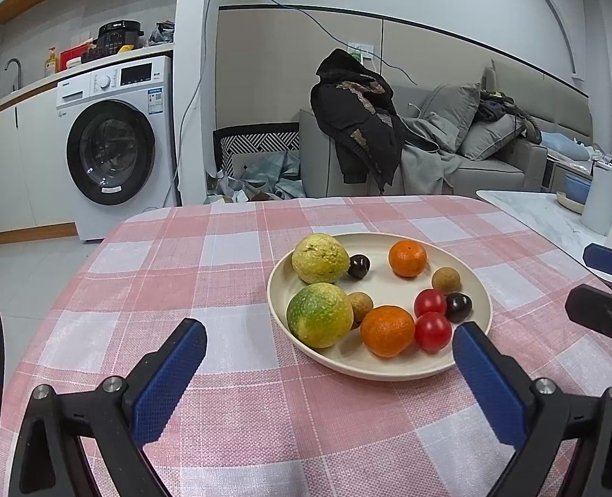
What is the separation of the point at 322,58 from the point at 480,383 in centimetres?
186.5

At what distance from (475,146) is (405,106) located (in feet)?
1.749

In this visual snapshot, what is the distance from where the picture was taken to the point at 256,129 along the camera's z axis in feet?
5.459

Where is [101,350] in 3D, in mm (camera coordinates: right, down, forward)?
(-175, 88, 198)

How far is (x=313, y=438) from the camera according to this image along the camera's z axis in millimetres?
153

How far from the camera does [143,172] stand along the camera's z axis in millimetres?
1107

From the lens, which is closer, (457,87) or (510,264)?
(510,264)

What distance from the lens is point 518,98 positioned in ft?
5.468

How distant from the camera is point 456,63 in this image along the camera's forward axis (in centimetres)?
159.7

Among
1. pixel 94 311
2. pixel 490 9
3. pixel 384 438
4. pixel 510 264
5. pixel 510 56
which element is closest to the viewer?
pixel 384 438

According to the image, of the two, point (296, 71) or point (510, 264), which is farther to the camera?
point (296, 71)

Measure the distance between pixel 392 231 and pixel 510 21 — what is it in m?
2.617

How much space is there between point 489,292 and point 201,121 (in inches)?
48.88

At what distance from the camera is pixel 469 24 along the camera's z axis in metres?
1.456

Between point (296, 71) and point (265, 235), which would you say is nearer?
point (265, 235)

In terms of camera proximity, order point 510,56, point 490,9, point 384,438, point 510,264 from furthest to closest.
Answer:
1. point 510,56
2. point 490,9
3. point 510,264
4. point 384,438

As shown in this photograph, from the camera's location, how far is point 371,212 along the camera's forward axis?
45.1 cm

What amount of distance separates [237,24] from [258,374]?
183.7 cm

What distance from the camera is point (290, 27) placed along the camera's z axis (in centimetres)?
139.4

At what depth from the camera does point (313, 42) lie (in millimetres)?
1459

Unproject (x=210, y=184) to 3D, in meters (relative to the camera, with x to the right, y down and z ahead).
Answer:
(-0.446, -0.290, 1.308)

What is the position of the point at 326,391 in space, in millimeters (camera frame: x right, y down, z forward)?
(12, 98, 184)

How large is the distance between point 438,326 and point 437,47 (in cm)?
211.1
